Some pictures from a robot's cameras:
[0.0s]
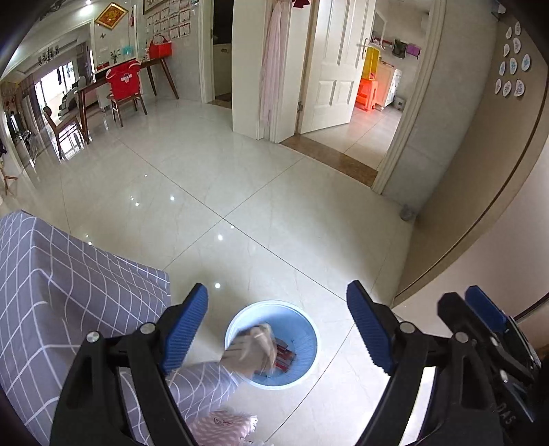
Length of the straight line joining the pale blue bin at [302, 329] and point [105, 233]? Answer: 112.0 centimeters
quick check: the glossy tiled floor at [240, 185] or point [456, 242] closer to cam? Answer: point [456, 242]
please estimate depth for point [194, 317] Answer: 9.3 centimeters
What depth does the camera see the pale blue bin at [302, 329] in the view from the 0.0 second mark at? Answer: 58.2 centimeters
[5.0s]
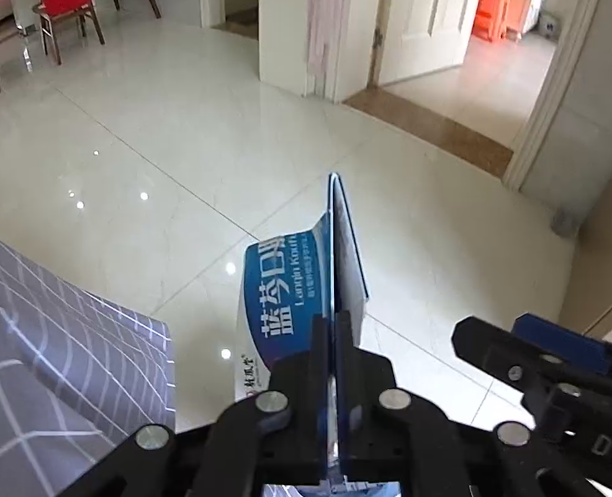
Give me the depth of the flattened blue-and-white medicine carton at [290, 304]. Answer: 15.3 centimeters
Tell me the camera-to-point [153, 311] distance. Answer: 92.2 centimeters
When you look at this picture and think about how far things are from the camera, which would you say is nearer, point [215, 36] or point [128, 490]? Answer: point [128, 490]
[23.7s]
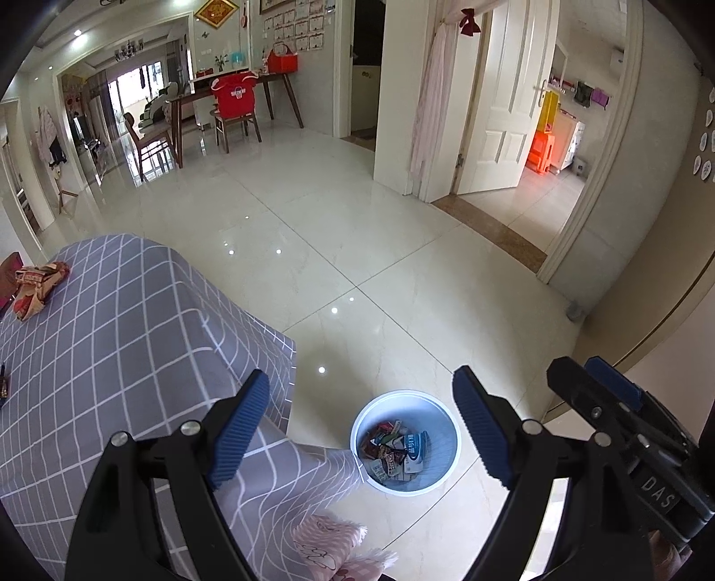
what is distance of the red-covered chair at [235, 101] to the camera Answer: 185.1 centimeters
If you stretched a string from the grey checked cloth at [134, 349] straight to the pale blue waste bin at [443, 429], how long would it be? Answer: 64.3 centimeters
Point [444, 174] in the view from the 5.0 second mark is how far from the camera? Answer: 132.6 centimeters
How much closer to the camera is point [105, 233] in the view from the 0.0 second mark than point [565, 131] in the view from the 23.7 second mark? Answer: 104.0 centimeters
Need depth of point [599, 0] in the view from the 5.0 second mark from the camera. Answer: 66.4 centimeters
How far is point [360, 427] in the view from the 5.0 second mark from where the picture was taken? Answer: 7.7 centimeters
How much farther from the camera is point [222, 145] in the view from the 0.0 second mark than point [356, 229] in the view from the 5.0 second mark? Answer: 36.3 centimeters
